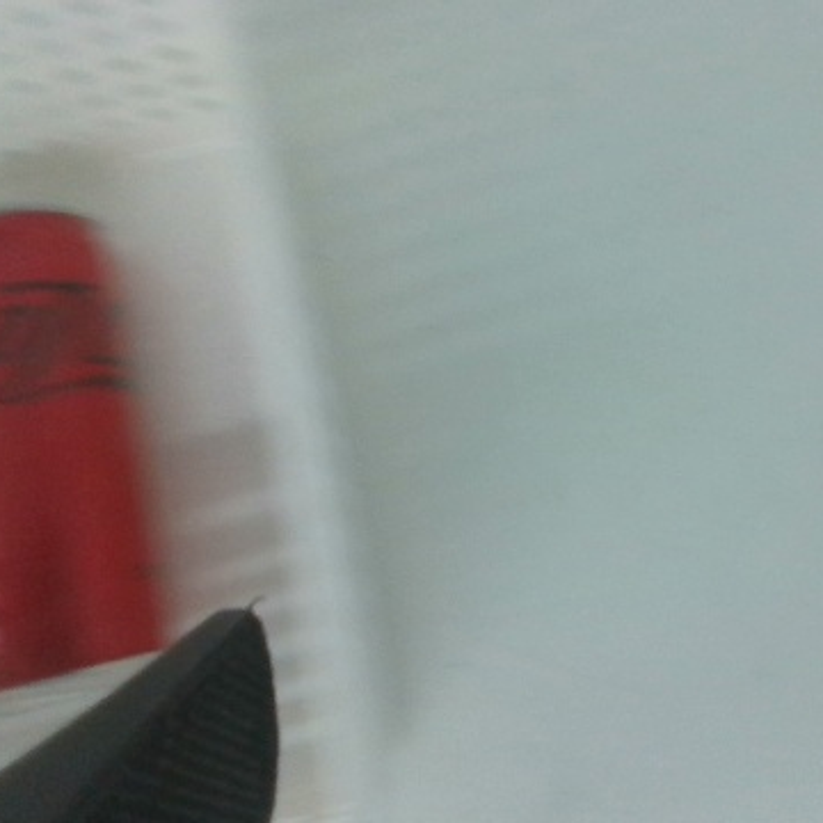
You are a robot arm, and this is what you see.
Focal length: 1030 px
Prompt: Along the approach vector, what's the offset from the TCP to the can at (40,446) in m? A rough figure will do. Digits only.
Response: 0.19

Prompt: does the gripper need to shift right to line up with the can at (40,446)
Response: No.

